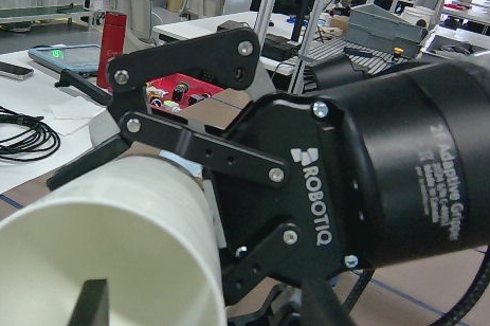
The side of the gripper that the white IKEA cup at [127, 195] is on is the left.
